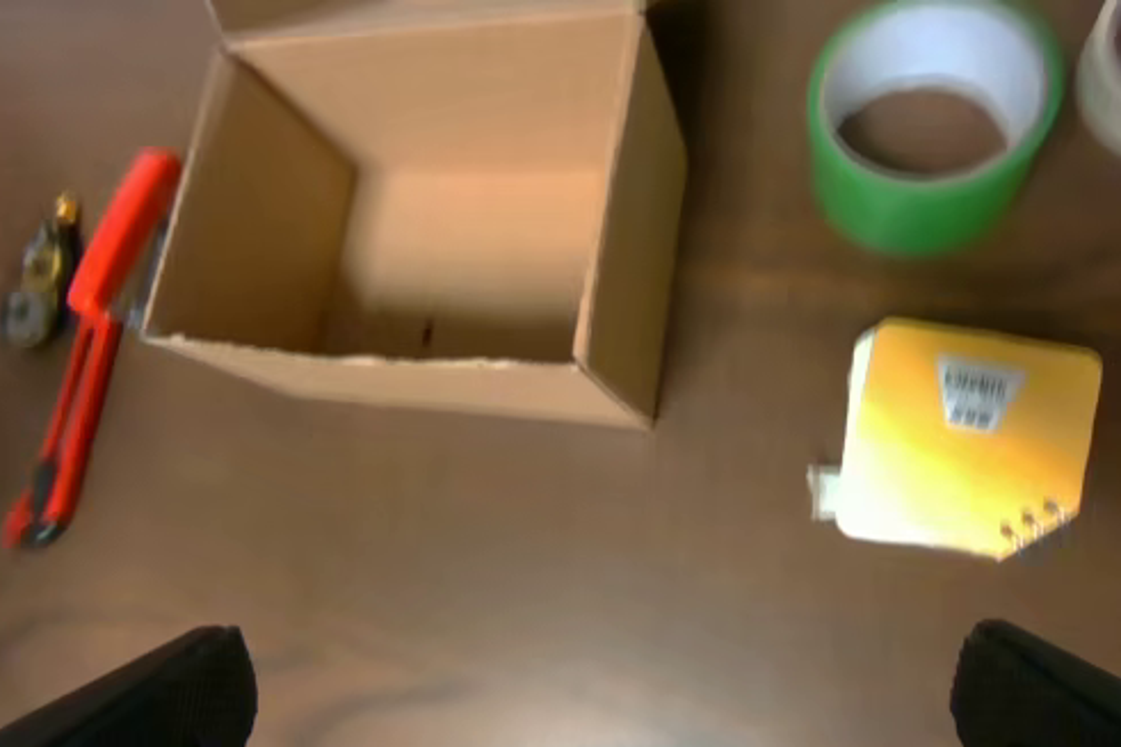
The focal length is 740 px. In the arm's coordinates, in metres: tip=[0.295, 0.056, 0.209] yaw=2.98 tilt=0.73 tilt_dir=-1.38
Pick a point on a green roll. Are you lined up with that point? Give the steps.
Green roll: pixel (973, 49)
Where the gripper would land, going straight down: (758, 624)
Gap right in the image ≈ 0.099 m
Gap up in the image ≈ 0.226 m
Image right, in the arm's axes = (cos(yaw), sin(yaw)) = (cos(2.98), sin(2.98)) = (-0.987, 0.161)
Image up, in the arm's axes = (-sin(yaw), cos(yaw)) = (-0.161, -0.987)
Move = gap right * image right + gap up * image up = 0.099 * (-0.987, 0.161) + 0.226 * (-0.161, -0.987) = (-0.134, -0.207) m
Goal = tip + move = (0.295, 0.056) + (-0.134, -0.207) = (0.161, -0.151) m
Length of the move = sqrt((-0.134)^2 + (-0.207)^2) = 0.247 m
Lined up (within 0.02 m)? 0.247 >= 0.02, so no
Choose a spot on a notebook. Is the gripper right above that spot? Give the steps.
Notebook: pixel (973, 400)
Where the gripper would land, going straight down: (758, 624)
Gap right in the image ≈ 0.085 m
Gap up in the image ≈ 0.082 m
Image right, in the arm's axes = (cos(yaw), sin(yaw)) = (cos(2.98), sin(2.98)) = (-0.987, 0.161)
Image up, in the arm's axes = (-sin(yaw), cos(yaw)) = (-0.161, -0.987)
Move = gap right * image right + gap up * image up = 0.085 * (-0.987, 0.161) + 0.082 * (-0.161, -0.987) = (-0.097, -0.067) m
Goal = tip + move = (0.295, 0.056) + (-0.097, -0.067) = (0.198, -0.011) m
Length of the move = sqrt((-0.097)^2 + (-0.067)^2) = 0.118 m
Lined up (within 0.02 m)? 0.118 >= 0.02, so no
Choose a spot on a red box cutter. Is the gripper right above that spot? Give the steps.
Red box cutter: pixel (135, 213)
Where the gripper would land, going straight down: (758, 624)
Gap right in the image ≈ -0.326 m
Gap up in the image ≈ 0.213 m
Image right, in the arm's axes = (cos(yaw), sin(yaw)) = (cos(2.98), sin(2.98)) = (-0.987, 0.161)
Image up, in the arm's axes = (-sin(yaw), cos(yaw)) = (-0.161, -0.987)
Move = gap right * image right + gap up * image up = -0.326 * (-0.987, 0.161) + 0.213 * (-0.161, -0.987) = (0.287, -0.263) m
Goal = tip + move = (0.295, 0.056) + (0.287, -0.263) = (0.582, -0.207) m
Length of the move = sqrt(0.287^2 + (-0.263)^2) = 0.389 m
Lined up (within 0.02 m)? 0.389 >= 0.02, so no
